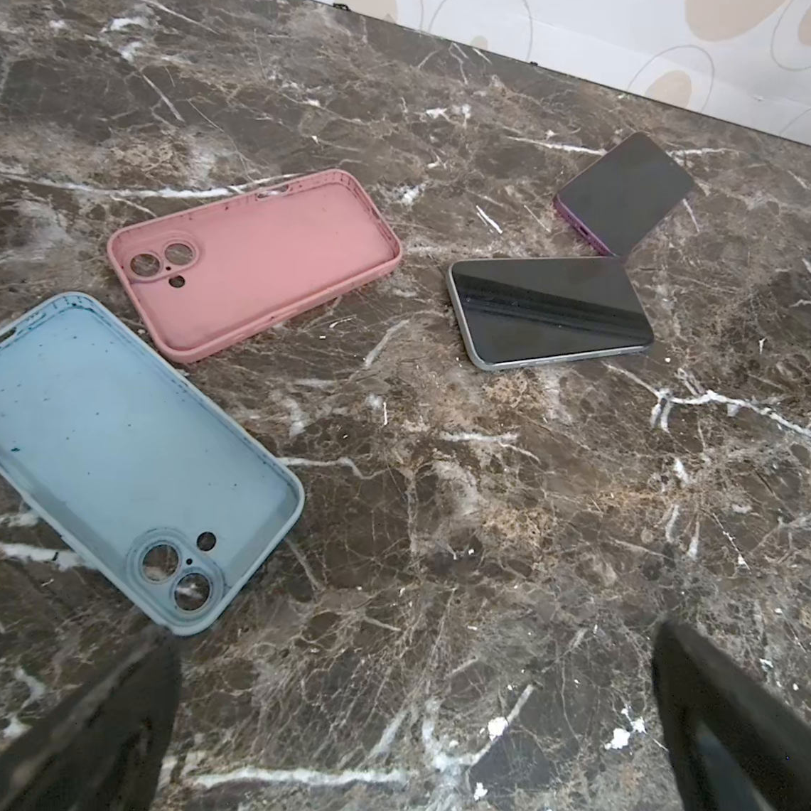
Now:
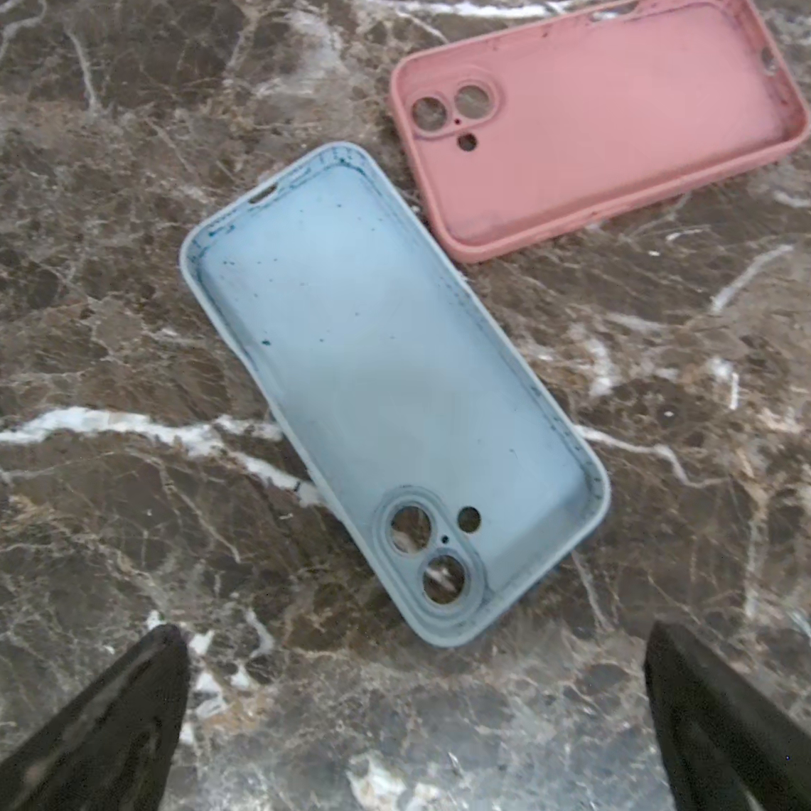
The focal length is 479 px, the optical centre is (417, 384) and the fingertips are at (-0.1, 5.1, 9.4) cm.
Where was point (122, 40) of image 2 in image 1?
out of view
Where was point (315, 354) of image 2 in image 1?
[62, 449]
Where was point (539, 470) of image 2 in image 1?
[256, 493]
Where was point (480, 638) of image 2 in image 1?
[225, 623]
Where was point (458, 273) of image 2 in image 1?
[178, 371]
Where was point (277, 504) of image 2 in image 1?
[38, 575]
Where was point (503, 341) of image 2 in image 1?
[217, 411]
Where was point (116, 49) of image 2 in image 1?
out of view
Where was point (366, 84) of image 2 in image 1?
[91, 248]
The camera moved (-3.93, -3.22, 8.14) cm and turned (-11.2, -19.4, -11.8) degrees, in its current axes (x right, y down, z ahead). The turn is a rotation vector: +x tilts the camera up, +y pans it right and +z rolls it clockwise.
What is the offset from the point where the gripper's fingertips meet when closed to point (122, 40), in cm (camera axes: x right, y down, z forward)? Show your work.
Same point in image 1: out of view, so can't triangulate
Depth ≈ 18.4 cm
Right of the camera ≈ -11.3 cm
Down from the camera ≈ -12.4 cm
From the fingertips = (right, down, depth) - fingertips = (-11.3, -12.4, 18.4) - (-0.1, 5.1, 9.4) = (-11.2, -17.5, 9.0) cm
Would closing now pinch that exact spot? no
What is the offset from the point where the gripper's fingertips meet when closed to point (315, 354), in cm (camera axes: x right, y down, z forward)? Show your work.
Same point in image 1: (62, 449)
Lens distortion: small, but non-square pixels can throw off triangulation
Depth ≈ 16.0 cm
Right of the camera = (x - centre x) * depth / focal length = (315 - 417) * 16.0 / 479 = -3.4 cm
Down from the camera = (y - centre y) * depth / focal length = (354 - 384) * 16.0 / 479 = -1.0 cm
From the fingertips = (right, down, depth) - fingertips = (-3.4, -1.0, 16.0) - (-0.1, 5.1, 9.4) = (-3.3, -6.1, 6.6) cm
Would closing now pinch that exact spot? no
